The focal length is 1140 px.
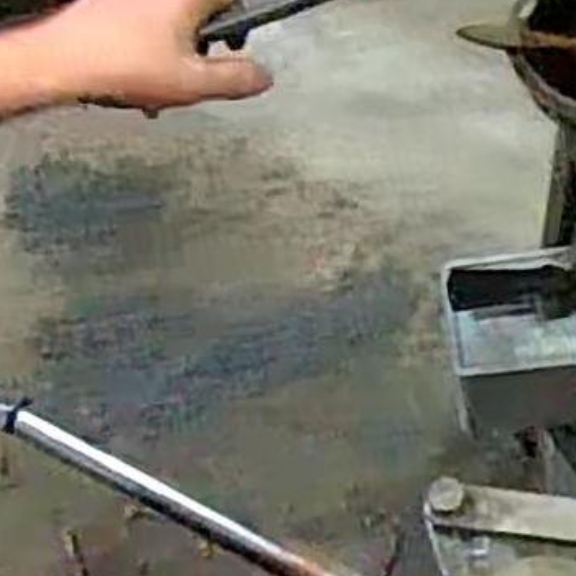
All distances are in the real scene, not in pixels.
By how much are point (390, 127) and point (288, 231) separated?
0.772 feet

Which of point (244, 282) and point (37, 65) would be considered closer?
point (37, 65)

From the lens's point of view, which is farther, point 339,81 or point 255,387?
point 339,81

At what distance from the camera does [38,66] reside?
21.68 inches

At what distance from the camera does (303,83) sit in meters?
1.803

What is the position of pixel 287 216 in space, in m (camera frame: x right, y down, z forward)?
(-0.001, -0.106, 1.692)

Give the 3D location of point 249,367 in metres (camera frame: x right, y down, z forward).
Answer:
(-0.049, 0.104, 1.555)

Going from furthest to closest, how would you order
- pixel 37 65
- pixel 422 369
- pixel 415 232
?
pixel 415 232 > pixel 422 369 > pixel 37 65

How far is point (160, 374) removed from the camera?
155.7cm

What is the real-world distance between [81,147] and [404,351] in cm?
60.1

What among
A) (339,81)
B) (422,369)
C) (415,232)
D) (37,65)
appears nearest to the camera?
(37,65)

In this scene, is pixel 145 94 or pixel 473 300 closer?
pixel 145 94

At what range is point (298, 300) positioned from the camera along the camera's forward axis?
1616mm

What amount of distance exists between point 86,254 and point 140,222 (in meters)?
0.088

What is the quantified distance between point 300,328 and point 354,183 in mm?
240

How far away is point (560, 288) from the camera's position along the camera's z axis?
0.766 m

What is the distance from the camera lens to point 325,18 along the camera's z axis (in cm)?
183.7

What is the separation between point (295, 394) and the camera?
1492 millimetres

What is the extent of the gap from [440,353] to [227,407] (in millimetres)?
288

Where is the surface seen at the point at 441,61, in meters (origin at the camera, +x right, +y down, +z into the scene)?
(0.245, -0.362, 1.799)

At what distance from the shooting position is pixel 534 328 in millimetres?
777

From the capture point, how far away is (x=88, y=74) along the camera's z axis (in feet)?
1.810

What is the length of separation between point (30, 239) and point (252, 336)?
1.145ft
